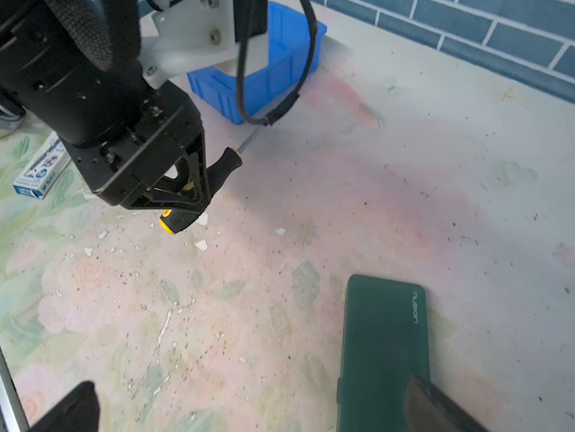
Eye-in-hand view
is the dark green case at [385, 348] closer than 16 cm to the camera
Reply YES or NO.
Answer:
NO
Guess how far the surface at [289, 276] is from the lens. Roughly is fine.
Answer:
about 34 cm
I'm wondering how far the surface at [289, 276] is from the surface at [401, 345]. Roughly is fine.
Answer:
about 12 cm
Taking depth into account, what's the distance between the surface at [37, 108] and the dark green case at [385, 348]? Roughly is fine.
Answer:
about 29 cm
